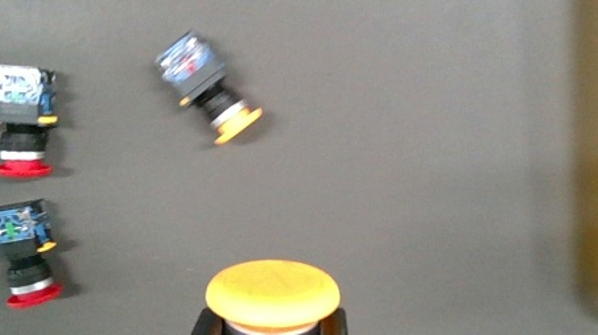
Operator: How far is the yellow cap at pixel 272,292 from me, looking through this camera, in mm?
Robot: around 142 millimeters
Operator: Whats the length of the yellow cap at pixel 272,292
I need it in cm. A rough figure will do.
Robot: around 4 centimeters
